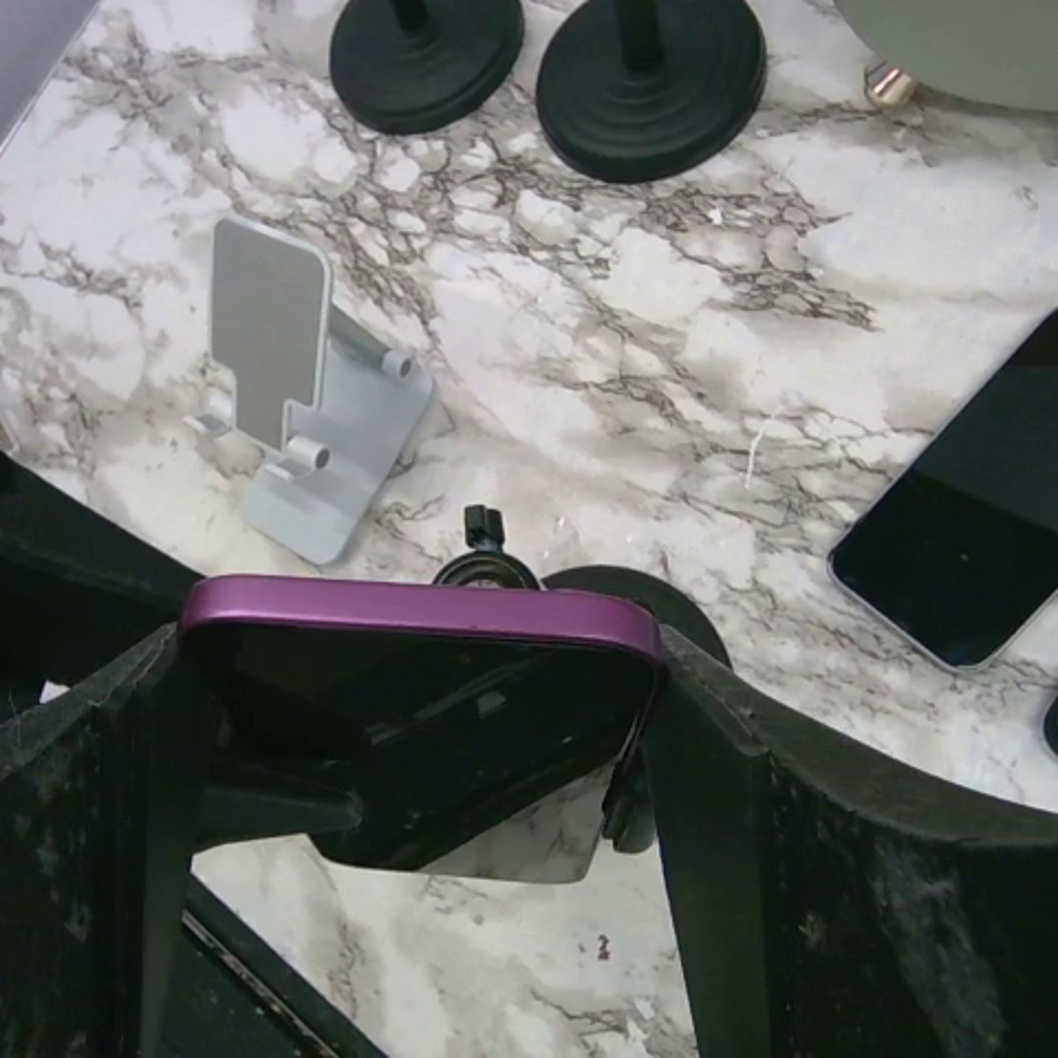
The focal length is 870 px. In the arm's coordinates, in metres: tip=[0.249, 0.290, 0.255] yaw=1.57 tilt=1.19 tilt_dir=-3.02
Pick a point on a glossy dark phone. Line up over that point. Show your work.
Glossy dark phone: at (419, 706)
Spot straight below the gripper: (424, 648)
Error right in the picture ≈ 0.004 m
Error up in the picture ≈ -0.012 m
Picture right, in the arm's axes = (cos(yaw), sin(yaw)) = (cos(1.57), sin(1.57)) = (0.001, 1.000)
Picture up, in the arm's axes = (-sin(yaw), cos(yaw)) = (-1.000, 0.001)
Move = error right × picture right + error up × picture up = 0.004 × (0.001, 1.000) + (-0.012) × (-1.000, 0.001) = (0.012, 0.004) m
Target = tip + move = (0.249, 0.290) + (0.012, 0.004) = (0.261, 0.294) m
Length of the move = √(0.012² + 0.004²) = 0.013 m
Lined up already (within 0.02 m)? 0.013 < 0.02, so yes
